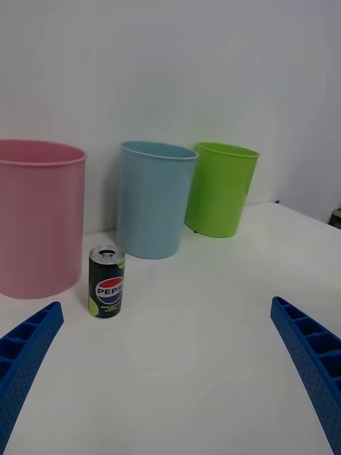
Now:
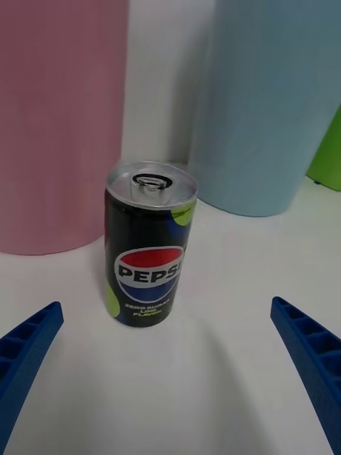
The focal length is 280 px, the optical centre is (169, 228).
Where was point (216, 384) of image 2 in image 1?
[144, 330]
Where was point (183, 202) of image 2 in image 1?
[120, 260]
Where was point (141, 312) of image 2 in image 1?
[108, 309]
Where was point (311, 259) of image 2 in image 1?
[187, 275]
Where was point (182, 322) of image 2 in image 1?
[127, 312]
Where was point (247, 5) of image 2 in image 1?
[135, 167]
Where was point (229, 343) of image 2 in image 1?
[148, 316]
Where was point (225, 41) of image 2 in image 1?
[128, 178]
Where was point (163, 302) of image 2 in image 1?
[117, 303]
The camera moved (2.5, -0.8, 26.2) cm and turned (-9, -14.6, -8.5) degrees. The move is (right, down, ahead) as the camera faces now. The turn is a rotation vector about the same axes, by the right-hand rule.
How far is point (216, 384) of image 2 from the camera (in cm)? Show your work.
Same point in image 1: (144, 330)
Lens distortion: small
Corrected for the turn = (144, 330) rotated by (9, 14.6, 8.5) degrees = (204, 283)
Disparity in y = 283 - 384 = -101 px
Pixels from centre = 283 - 228 = 55 px
Depth = (focal length * move down - pixels from centre * move ahead) / disparity = (280 * (-0.8) - 55 * 26.2) / (-101) = (-224 - 1441) / (-101) = -1665 / (-101) = 16.5 cm
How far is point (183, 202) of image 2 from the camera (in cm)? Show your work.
Same point in image 1: (120, 260)
Lens distortion: small
Corrected for the turn = (120, 260) rotated by (9, 14.6, 8.5) degrees = (191, 213)
Disparity in y = 213 - 202 = 11 px
Pixels from centre = 213 - 228 = -15 px
Depth = (focal length * move down - pixels from centre * move ahead) / disparity = (280 * (-0.8) - (-15) * 26.2) / 11 = (-224 - (-393)) / 11 = 169 / 11 = 15.4 cm
